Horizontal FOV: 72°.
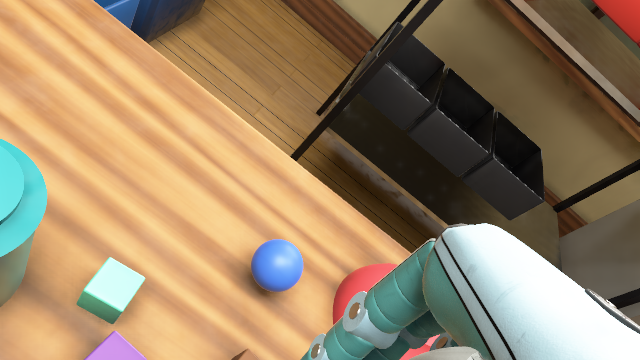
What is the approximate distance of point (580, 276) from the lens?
1.563 meters

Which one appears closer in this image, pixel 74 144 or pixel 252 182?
pixel 74 144

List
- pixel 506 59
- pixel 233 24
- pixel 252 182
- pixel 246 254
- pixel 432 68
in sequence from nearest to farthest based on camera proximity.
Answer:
1. pixel 246 254
2. pixel 252 182
3. pixel 432 68
4. pixel 233 24
5. pixel 506 59

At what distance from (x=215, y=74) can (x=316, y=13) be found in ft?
2.640

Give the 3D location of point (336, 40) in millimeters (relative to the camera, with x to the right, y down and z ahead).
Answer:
(86, -730, 2321)

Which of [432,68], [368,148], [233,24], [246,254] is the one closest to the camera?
[246,254]

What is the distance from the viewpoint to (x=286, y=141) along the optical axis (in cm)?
174.0

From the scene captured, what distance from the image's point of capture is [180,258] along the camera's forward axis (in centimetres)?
48.2

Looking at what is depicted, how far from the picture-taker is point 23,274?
0.377 meters

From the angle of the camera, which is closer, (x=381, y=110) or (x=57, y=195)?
(x=57, y=195)

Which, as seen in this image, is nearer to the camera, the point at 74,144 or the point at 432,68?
the point at 74,144

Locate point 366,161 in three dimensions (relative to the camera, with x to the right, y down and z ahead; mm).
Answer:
(138, -55, 1315)

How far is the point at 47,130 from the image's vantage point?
0.476 metres

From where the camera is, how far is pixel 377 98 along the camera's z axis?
52.18 inches

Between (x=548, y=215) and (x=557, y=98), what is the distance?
719mm

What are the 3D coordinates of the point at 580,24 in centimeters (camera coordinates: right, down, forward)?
(67.8, -40.4, 115.4)

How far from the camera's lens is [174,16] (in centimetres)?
164.5

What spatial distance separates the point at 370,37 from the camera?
226.9 cm

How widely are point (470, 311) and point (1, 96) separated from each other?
53.5 cm

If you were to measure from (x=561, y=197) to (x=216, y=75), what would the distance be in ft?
6.504

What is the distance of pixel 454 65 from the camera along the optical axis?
7.384 ft

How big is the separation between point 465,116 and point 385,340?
5.033ft

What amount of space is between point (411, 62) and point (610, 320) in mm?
1530
